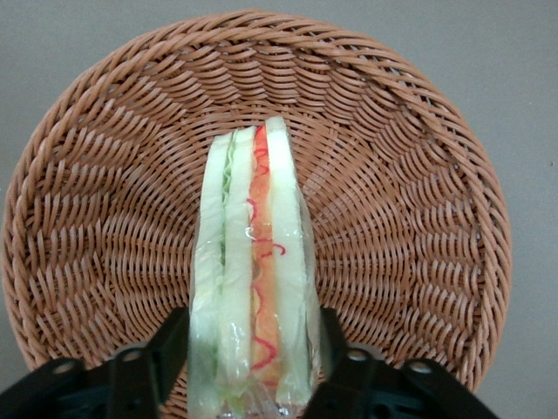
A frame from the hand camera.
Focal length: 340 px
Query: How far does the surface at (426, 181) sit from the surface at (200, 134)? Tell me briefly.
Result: My estimate is 5.7 inches.
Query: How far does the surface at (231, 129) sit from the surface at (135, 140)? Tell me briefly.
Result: My estimate is 2.4 inches.
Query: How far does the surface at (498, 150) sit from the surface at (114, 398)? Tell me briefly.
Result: My estimate is 10.2 inches.
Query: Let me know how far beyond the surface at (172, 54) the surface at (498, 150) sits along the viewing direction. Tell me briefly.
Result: My estimate is 2.1 inches.
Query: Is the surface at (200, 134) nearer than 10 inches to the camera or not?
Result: yes
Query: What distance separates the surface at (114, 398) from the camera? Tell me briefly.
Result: 3.4 inches.
